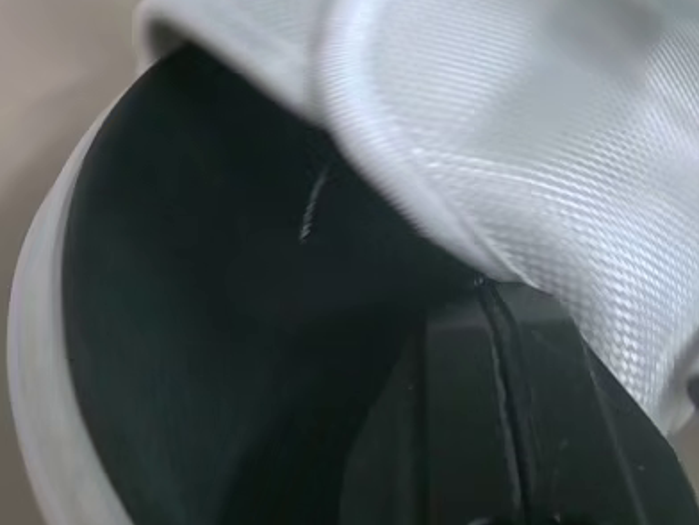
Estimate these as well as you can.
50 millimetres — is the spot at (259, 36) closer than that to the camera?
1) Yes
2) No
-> 2
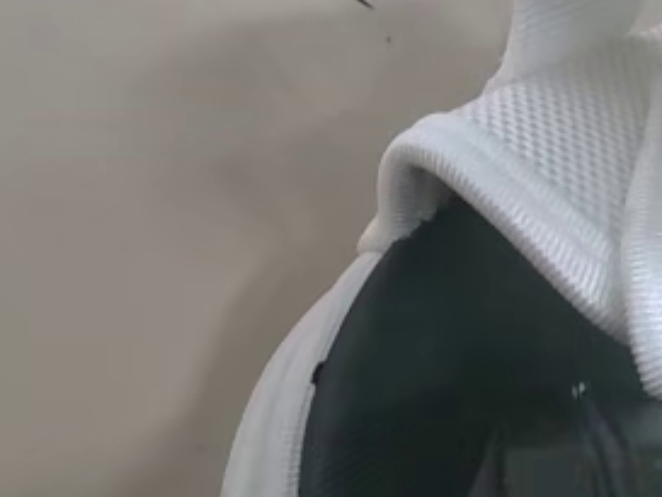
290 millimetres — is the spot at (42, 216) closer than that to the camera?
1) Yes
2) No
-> 1
